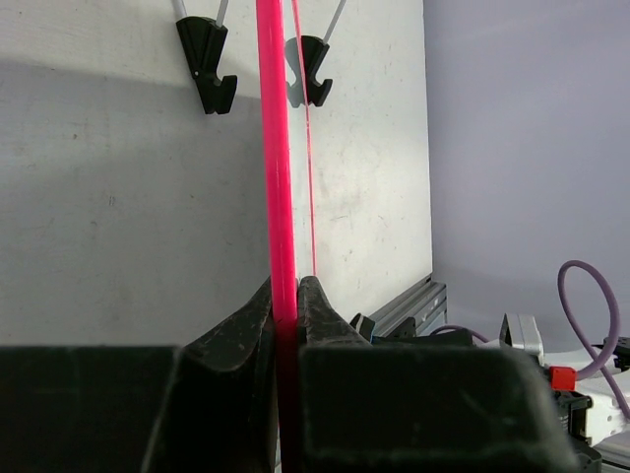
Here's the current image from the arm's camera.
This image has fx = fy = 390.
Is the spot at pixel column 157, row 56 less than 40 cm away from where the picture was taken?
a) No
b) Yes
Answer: b)
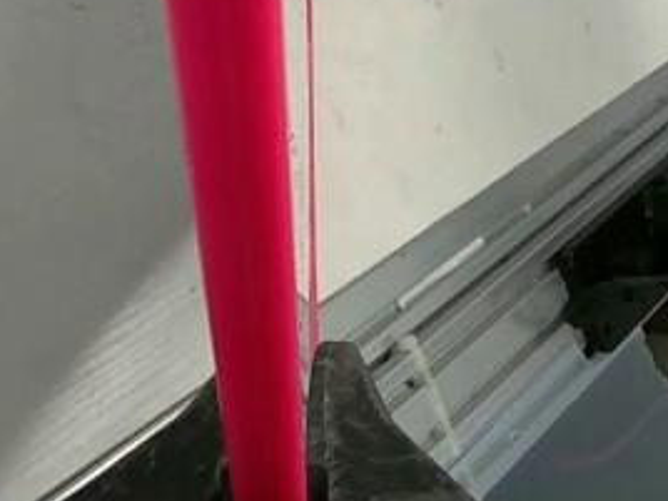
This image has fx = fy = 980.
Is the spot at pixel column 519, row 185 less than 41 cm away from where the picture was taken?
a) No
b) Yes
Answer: a)
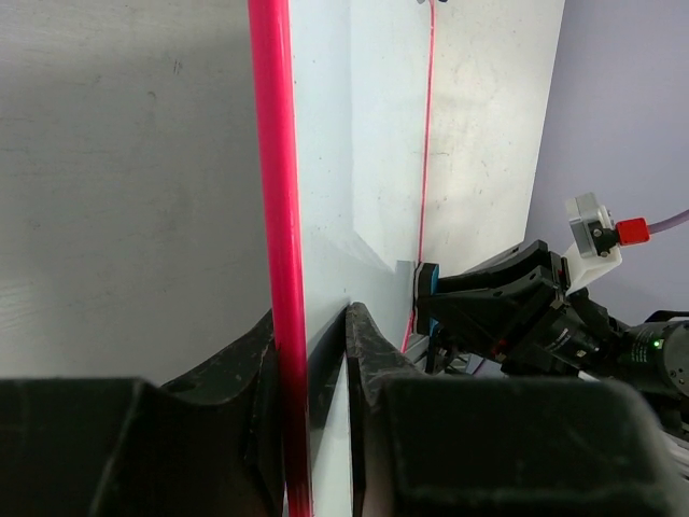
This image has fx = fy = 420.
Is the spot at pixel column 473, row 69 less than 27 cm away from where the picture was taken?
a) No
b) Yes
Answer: a)
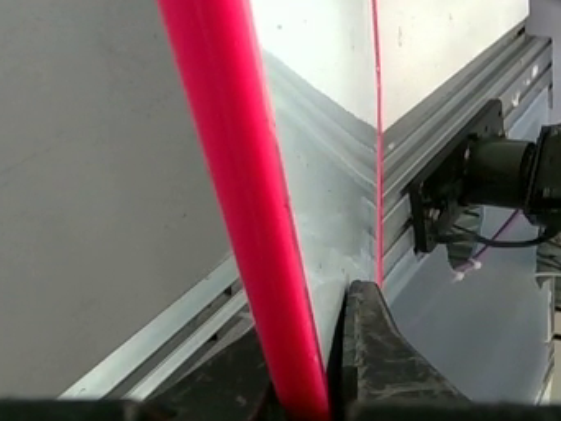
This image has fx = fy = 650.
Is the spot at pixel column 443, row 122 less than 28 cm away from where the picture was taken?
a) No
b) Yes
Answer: a)
